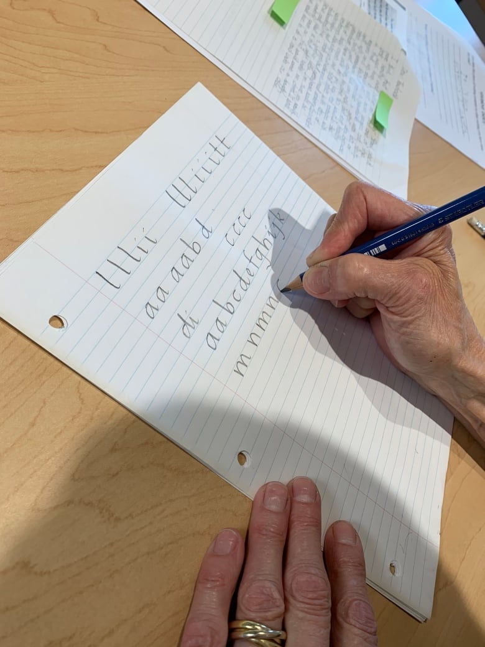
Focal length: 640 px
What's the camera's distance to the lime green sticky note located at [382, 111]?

0.627 metres

